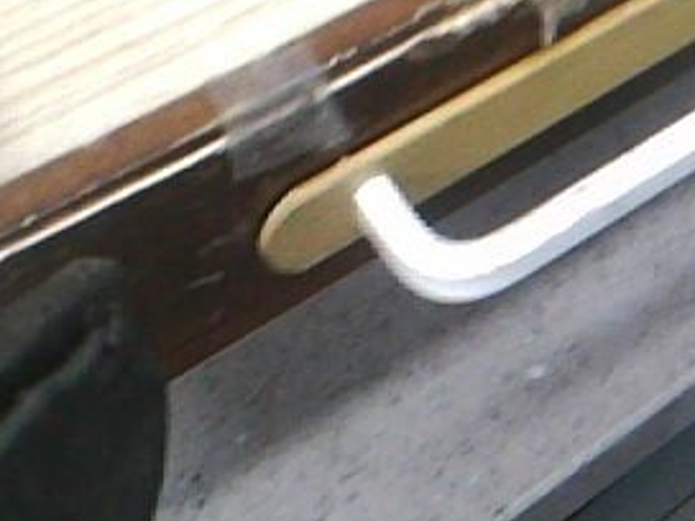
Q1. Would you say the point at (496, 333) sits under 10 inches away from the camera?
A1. no

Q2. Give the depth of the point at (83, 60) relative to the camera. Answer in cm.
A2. 31.7 centimetres

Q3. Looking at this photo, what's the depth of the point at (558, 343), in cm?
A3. 39.7 centimetres

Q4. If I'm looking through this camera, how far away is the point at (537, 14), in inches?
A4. 9.4 inches

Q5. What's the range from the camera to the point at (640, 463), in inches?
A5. 17.0 inches

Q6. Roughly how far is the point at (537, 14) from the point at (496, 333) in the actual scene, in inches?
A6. 7.0 inches

